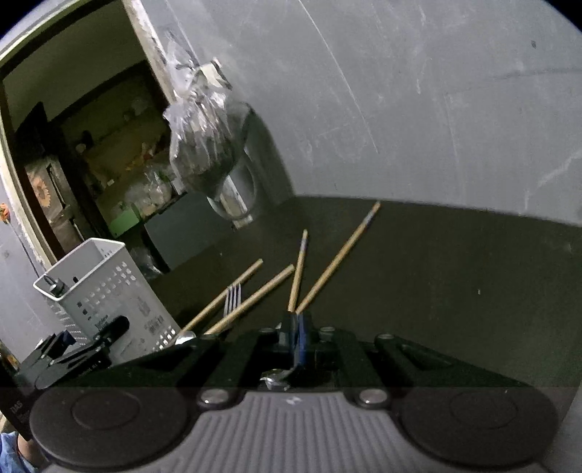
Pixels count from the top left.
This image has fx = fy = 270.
Query: Along the viewing direction, how far away is the spot at (231,201)?
Result: about 834 millimeters
Query: Along the viewing direction, how far away is the spot at (386,165)?
Result: about 361 millimeters
Query: Along the viewing direction, how far away is the spot at (329,176)?
Result: about 521 millimeters
Query: Along the viewing direction, how far away is the spot at (176,155)?
Result: about 544 millimeters
Query: Along the viewing direction, how far away is the spot at (408,133)?
Result: about 291 millimeters
Query: Along the viewing direction, how far away is the spot at (466,194)?
Result: about 266 millimeters
